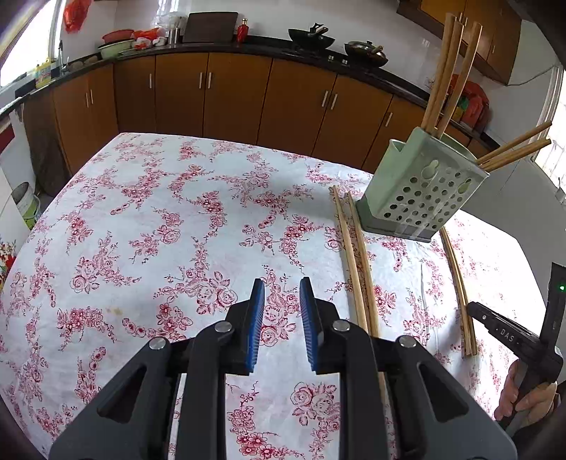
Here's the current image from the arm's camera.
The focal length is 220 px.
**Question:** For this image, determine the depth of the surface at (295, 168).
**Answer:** about 30.9 cm

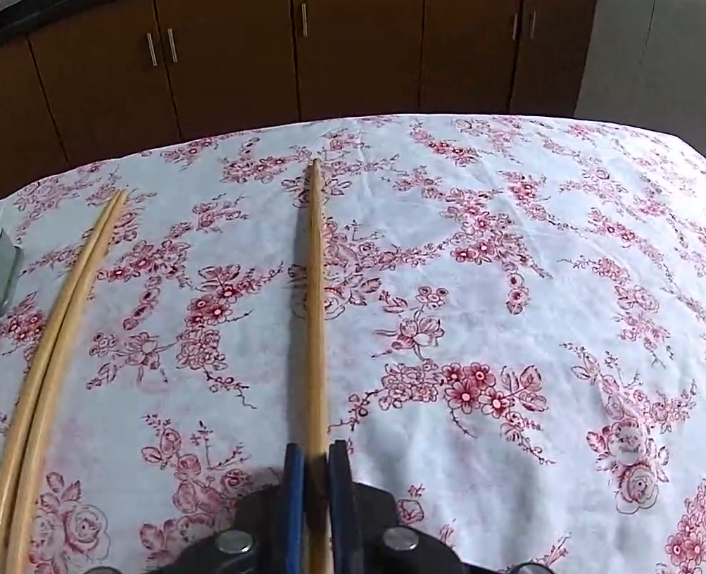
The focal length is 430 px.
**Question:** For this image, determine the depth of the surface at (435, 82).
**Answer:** about 137.0 cm

